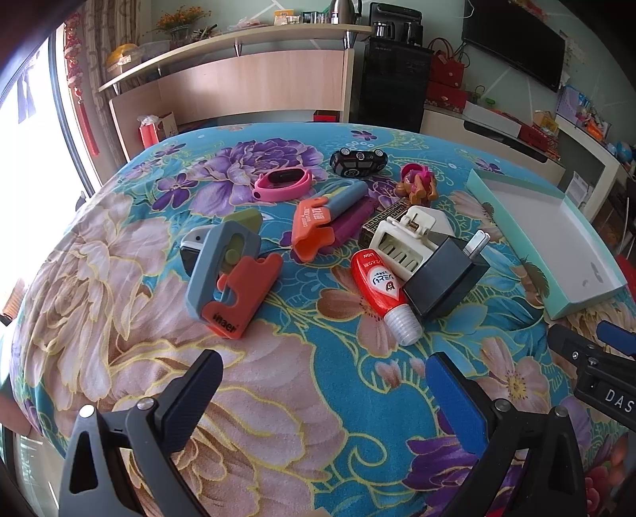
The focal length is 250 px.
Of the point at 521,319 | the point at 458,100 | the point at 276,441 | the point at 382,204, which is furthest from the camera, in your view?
the point at 458,100

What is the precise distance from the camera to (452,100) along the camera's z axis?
103.3 centimetres

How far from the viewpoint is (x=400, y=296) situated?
0.155 m

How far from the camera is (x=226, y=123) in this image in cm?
139.0

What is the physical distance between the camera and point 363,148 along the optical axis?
33.3 cm

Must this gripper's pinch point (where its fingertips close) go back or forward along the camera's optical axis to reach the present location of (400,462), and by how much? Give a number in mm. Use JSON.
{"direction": "back", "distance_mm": 26}

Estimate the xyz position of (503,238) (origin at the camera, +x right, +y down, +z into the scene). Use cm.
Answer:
(21.7, -5.0, 23.1)

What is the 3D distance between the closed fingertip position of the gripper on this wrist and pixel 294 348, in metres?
0.025

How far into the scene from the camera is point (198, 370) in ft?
0.279

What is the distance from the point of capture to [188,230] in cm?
21.3

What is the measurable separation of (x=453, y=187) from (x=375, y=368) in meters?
0.283

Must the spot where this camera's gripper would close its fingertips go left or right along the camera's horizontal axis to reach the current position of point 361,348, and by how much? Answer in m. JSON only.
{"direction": "right", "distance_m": 0.025}

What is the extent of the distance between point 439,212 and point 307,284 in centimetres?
14.5

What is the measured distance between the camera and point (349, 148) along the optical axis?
33.1 cm

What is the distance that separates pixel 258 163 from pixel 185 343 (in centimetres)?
25.9

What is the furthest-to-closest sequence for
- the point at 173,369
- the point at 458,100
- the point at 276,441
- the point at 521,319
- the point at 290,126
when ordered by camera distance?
the point at 458,100 → the point at 290,126 → the point at 521,319 → the point at 173,369 → the point at 276,441

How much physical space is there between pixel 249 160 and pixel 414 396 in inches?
13.38

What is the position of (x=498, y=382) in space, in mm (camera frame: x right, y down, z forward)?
(126, 73, 130)

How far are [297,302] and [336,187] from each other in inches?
5.35

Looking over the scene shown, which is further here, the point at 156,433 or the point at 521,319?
the point at 521,319

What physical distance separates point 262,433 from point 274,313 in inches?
3.11

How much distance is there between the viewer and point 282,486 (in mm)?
97

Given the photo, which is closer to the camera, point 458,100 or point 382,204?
point 382,204

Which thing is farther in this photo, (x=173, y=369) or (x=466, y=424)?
(x=173, y=369)

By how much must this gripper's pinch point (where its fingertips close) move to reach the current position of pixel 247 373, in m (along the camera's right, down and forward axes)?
(-0.045, 0.022, 0.006)

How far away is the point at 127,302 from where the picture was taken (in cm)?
16.4

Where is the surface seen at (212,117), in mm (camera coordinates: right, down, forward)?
(-711, -1052, 1201)
